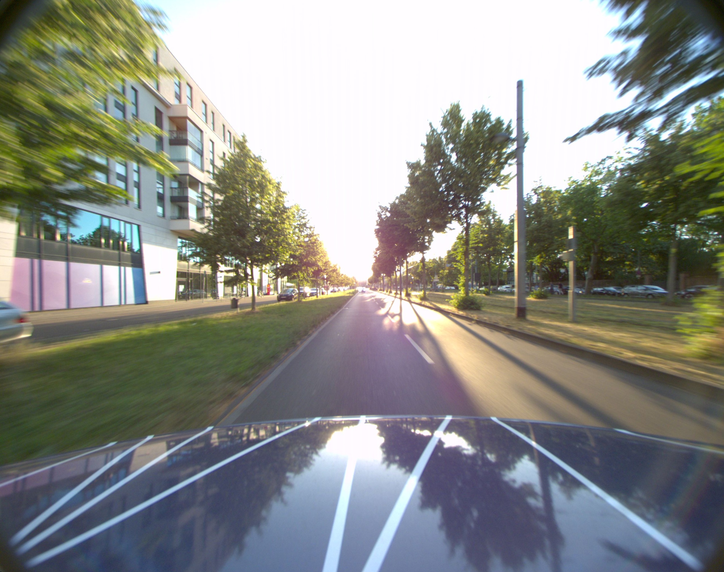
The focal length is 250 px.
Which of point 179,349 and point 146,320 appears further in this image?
point 146,320

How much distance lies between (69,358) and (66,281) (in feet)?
57.1

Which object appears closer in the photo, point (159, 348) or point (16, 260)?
point (159, 348)

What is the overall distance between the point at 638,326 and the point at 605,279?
4747cm

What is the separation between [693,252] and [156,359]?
6650 cm

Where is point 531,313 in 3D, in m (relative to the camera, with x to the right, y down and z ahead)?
(8.58, 1.26, 12.97)

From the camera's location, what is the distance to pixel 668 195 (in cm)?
1470

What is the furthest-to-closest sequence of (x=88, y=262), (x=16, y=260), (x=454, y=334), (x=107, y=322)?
1. (x=88, y=262)
2. (x=16, y=260)
3. (x=107, y=322)
4. (x=454, y=334)

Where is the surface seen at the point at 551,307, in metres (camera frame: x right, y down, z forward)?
(11.46, 1.17, 15.47)

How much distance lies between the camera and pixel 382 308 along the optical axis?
18.9m

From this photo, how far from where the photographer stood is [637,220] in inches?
564

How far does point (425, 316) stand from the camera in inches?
524

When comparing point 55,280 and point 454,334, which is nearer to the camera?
point 454,334

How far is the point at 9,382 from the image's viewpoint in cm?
405

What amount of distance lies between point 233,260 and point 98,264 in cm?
1413

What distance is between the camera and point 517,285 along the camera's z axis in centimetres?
918

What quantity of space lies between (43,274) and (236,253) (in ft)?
45.0

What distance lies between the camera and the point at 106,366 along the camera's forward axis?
16.2ft

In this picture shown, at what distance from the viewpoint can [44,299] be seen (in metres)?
15.3

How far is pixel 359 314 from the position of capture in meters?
15.5

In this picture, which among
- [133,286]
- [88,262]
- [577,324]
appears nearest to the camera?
[577,324]

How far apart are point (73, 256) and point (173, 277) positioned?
28.9 feet

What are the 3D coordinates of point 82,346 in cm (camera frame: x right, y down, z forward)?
(-719, 146, 650)
